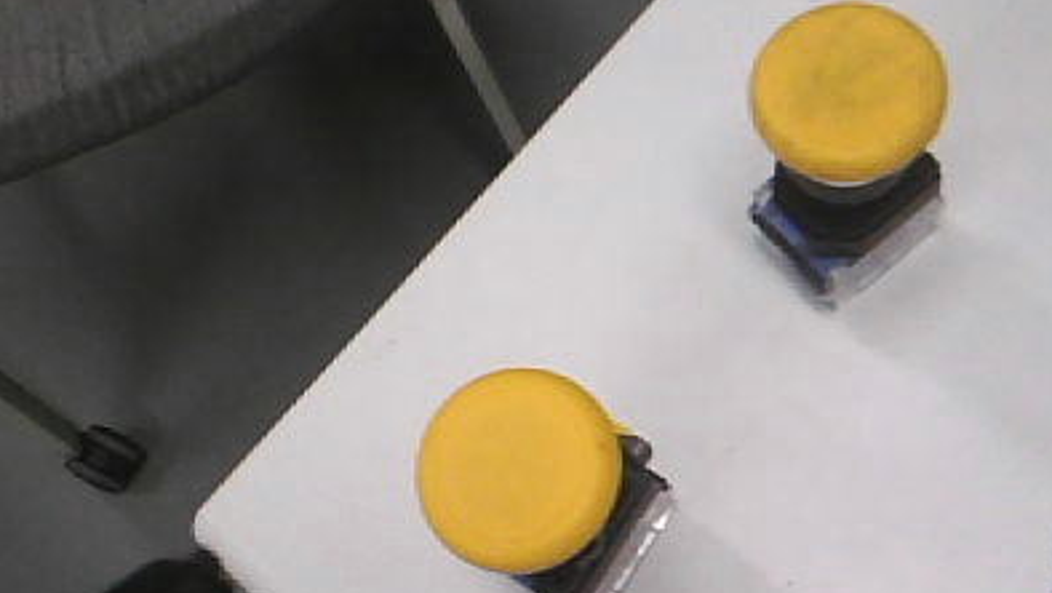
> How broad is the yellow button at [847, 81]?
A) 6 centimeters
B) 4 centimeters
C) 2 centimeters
B) 4 centimeters
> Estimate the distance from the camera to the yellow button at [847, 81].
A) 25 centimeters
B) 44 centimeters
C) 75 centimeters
A) 25 centimeters
